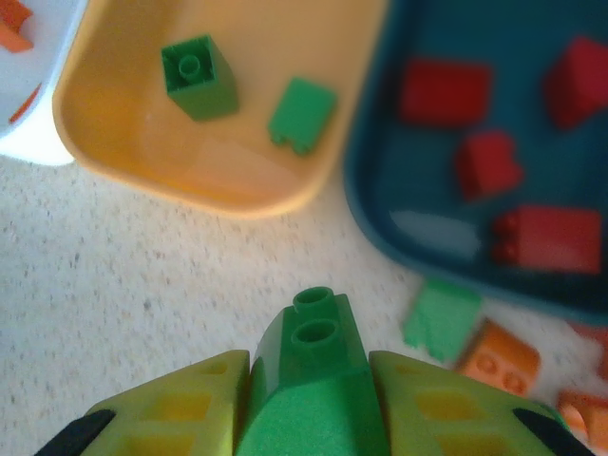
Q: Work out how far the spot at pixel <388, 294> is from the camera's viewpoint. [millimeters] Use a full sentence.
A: The z-distance from the camera to the spot at pixel <388, 294> is 228 millimeters.
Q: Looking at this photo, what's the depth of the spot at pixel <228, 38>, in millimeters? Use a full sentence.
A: Measured from the camera, the spot at pixel <228, 38> is 258 millimeters away.
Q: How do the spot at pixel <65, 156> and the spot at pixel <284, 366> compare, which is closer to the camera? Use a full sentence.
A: Between the spot at pixel <65, 156> and the spot at pixel <284, 366>, the lens is nearest to the spot at pixel <284, 366>.
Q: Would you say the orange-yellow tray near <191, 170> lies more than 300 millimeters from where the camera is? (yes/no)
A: no
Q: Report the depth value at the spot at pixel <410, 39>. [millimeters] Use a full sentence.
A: The distance between the lens and the spot at pixel <410, 39> is 232 millimeters.
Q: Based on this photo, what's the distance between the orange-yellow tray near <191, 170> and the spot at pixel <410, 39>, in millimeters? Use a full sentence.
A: A straight line from the orange-yellow tray near <191, 170> to the spot at pixel <410, 39> would be 165 millimeters long.
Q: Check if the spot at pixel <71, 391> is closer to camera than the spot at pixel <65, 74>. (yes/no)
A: no
